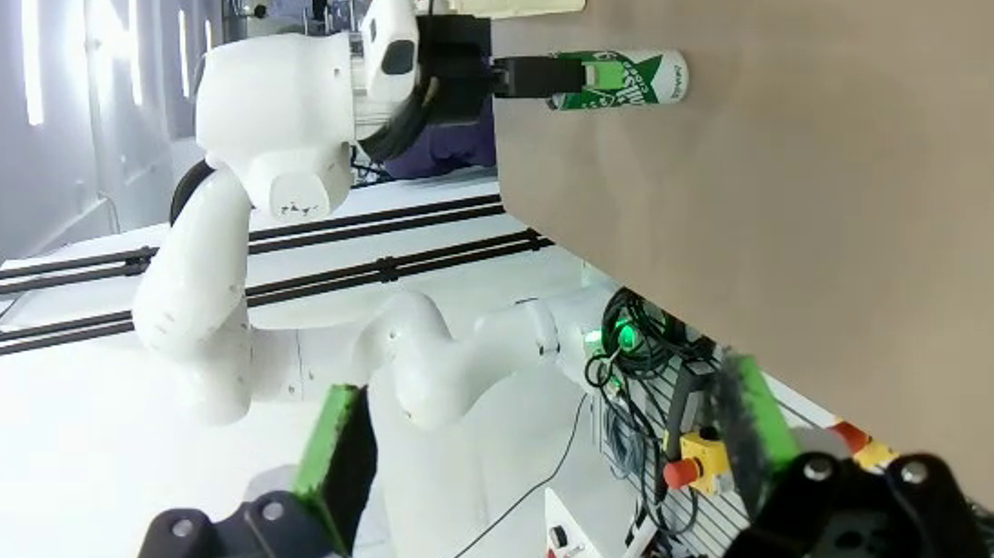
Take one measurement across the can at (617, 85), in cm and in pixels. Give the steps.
Physical size ≈ 4.8 cm
Edge pixels: (616, 51), (618, 106)
Apparent size = √((618 - 616)² + (106 - 51)²) = 55 px
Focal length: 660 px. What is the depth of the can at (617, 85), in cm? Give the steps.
Depth = focal length × physical size / apparent size = 660 × 4.8 / 55 = 57.6 cm
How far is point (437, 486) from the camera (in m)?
1.657
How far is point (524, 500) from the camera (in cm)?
168.2
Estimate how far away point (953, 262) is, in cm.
36.3
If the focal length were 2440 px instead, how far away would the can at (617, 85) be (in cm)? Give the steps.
Depth = focal length × physical size / apparent size = 2440 × 4.8 / 55 = 212.9 cm
